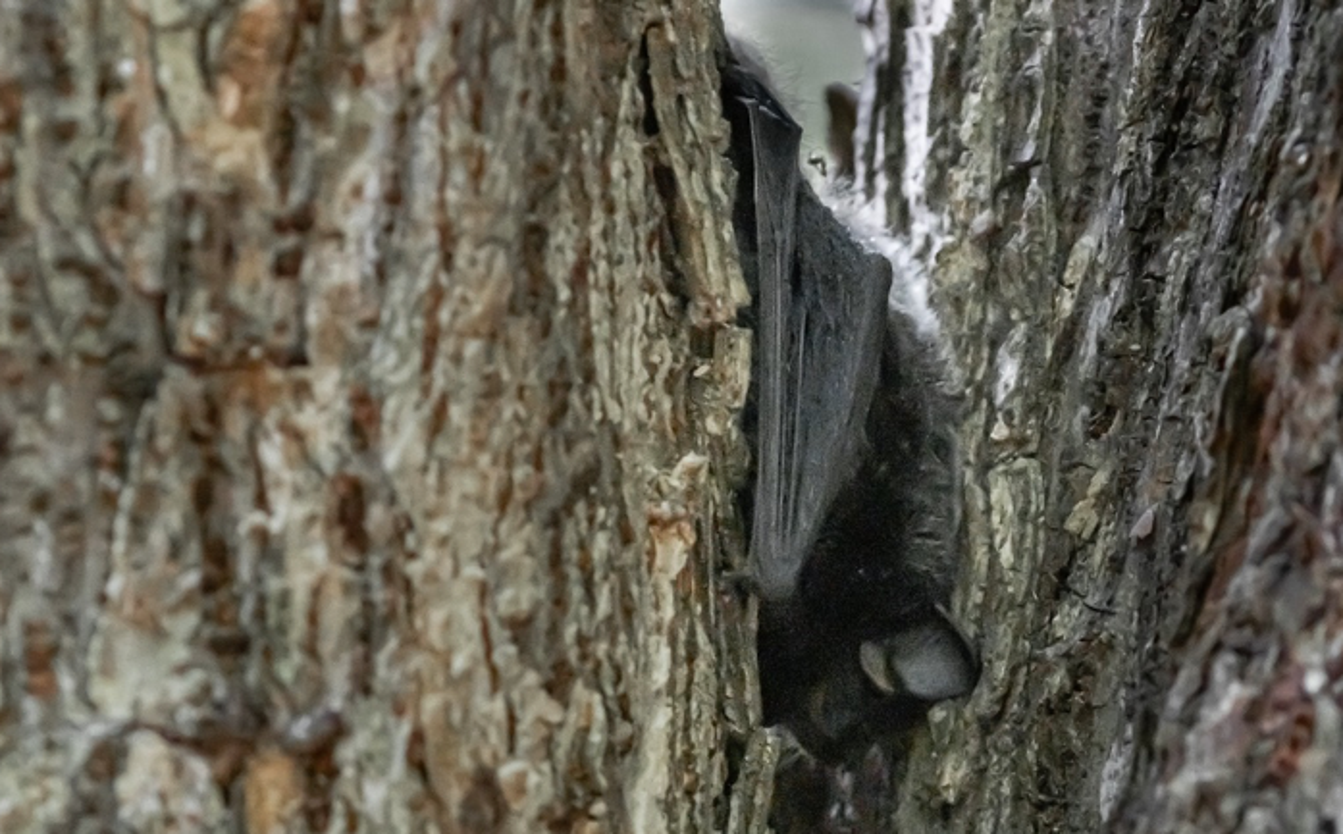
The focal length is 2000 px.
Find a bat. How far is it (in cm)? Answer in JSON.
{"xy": [837, 461], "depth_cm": 22.2}
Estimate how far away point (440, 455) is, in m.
0.174
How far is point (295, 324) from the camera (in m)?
0.169
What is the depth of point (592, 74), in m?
0.185
